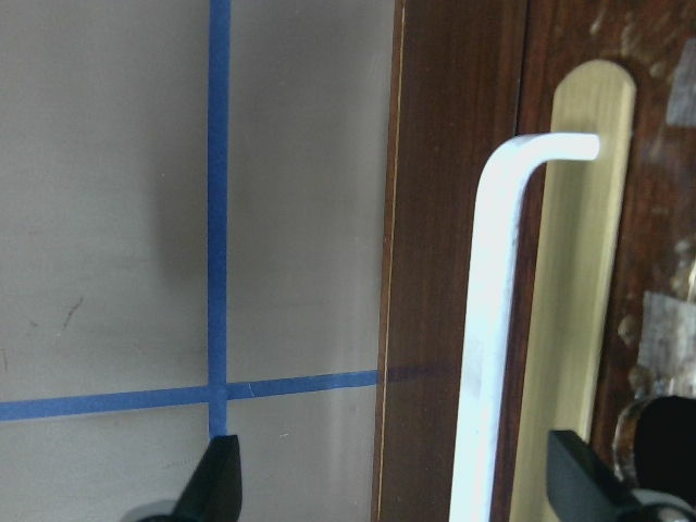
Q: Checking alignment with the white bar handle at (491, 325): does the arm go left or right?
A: right
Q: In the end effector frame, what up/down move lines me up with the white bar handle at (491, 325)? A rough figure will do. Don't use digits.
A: up four centimetres
